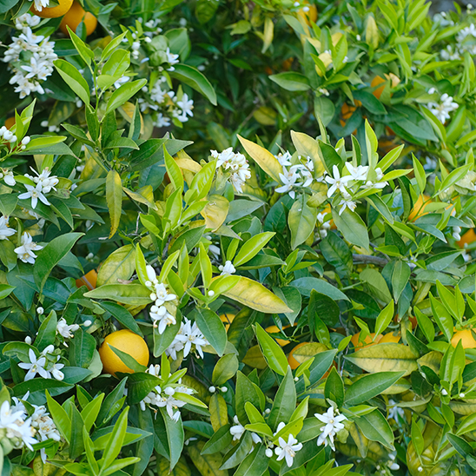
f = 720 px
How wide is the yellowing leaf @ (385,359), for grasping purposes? 3.8 centimetres
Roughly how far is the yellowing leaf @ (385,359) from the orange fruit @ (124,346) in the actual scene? 36.4 centimetres
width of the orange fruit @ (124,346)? 6.0 centimetres
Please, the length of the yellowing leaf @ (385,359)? 9.7 centimetres
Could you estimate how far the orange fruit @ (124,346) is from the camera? 91.2 centimetres
